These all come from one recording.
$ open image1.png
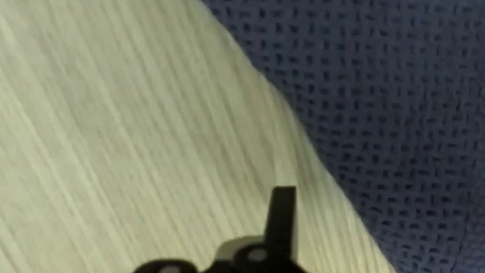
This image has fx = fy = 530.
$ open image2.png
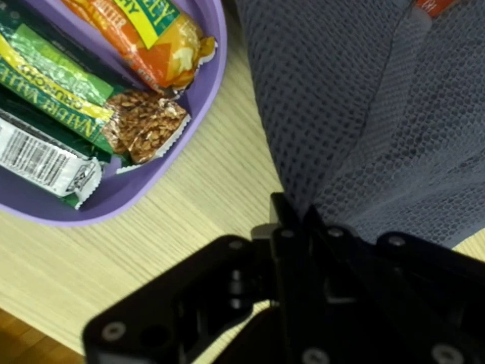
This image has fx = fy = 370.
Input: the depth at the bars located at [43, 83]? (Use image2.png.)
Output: Approximately 0.188 metres.
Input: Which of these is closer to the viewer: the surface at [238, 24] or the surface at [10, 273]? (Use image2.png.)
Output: the surface at [238, 24]
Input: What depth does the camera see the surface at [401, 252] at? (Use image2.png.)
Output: I'd say 0.116 metres.
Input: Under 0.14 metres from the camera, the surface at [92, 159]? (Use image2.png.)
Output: no
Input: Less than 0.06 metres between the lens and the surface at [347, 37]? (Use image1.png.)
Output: no
